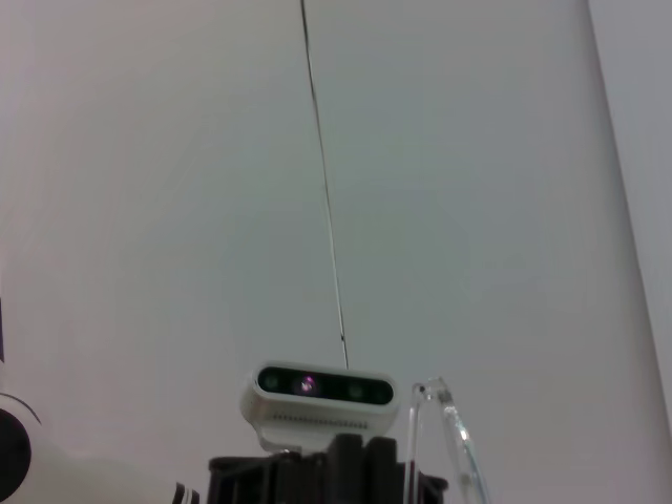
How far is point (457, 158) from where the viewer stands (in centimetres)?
76.4

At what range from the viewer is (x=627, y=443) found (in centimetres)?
74.8

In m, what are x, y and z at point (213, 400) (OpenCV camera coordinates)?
(-0.149, 0.169, 0.735)

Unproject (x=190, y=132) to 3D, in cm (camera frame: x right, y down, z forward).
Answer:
(-18.0, -14.3, 75.5)

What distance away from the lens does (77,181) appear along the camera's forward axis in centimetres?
74.8

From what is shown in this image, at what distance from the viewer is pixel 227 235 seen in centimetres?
75.1

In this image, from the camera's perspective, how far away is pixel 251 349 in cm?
74.3

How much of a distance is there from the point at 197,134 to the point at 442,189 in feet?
0.978

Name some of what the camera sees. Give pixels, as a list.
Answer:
- clear glasses (449, 425)

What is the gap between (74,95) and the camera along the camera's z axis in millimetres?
754

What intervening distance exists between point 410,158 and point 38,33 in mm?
462

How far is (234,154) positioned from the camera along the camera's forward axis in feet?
2.479

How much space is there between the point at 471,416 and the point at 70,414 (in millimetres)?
457

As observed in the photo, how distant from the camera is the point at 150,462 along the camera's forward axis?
72.1 cm

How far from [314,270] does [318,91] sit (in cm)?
21.4
